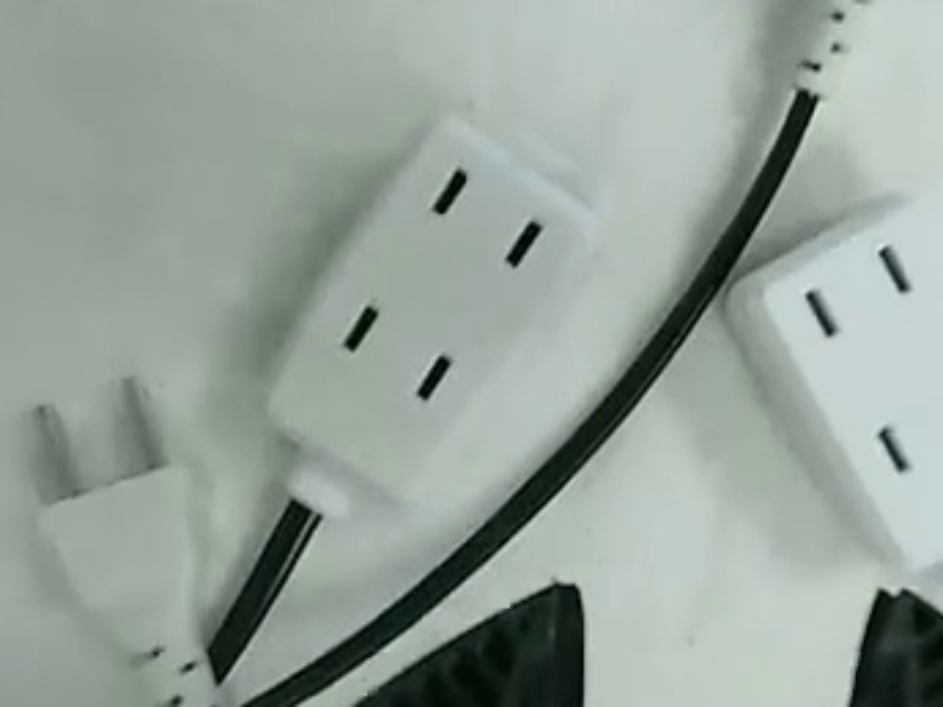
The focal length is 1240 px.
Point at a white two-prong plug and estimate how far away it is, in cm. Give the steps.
Pixel: (121, 532)
Edge pixels: (68, 578), (193, 561)
Span in pixels = √((193 - 68)² + (578 - 561)²) = 126 px
Physical span ≈ 1.9 cm
Distance = focal length × physical span / span in pixels = 1240 × 1.9 / 126 = 18.7 cm
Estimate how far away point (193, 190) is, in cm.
18.8
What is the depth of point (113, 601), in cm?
19.0
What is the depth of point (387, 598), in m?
0.193
